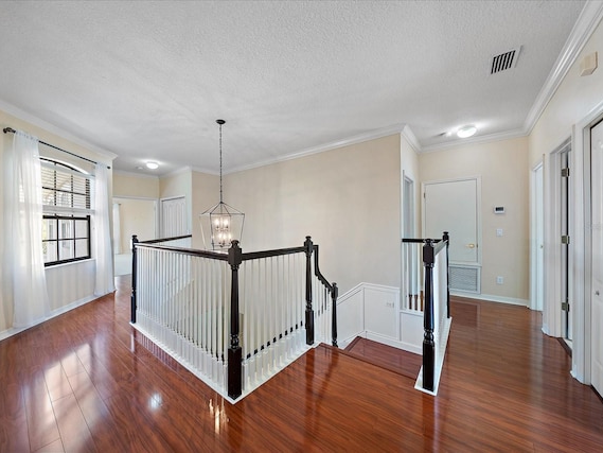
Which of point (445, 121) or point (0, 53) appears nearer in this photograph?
point (0, 53)

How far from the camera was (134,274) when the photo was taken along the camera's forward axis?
3.13 m

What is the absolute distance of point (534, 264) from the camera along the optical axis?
12.5ft

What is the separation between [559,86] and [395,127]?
5.13ft

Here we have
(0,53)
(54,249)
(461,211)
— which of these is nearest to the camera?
(0,53)

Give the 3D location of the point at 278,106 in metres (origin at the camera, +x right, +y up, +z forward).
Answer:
(-0.30, 1.45, 2.95)

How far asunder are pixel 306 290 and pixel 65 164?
417 centimetres

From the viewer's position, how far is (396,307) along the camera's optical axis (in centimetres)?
353

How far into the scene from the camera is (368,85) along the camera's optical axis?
2.55 meters

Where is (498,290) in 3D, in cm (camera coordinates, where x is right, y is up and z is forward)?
(321, -104, 423)

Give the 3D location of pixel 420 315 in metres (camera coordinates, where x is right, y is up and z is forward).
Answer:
(1.57, -1.19, 3.39)

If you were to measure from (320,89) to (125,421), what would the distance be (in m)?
3.21

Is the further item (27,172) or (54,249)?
(54,249)

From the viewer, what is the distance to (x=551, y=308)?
115 inches

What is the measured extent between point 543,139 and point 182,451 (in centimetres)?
466

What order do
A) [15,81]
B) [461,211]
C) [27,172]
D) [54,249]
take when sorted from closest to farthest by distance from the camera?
1. [15,81]
2. [27,172]
3. [54,249]
4. [461,211]

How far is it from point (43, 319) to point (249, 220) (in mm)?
3681

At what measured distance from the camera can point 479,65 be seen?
231 centimetres

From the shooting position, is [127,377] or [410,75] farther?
[410,75]

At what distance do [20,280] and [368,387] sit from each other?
3962 millimetres

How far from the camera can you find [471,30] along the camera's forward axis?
1.89m

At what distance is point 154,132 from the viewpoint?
3516mm

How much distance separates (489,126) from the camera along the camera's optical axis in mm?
3818
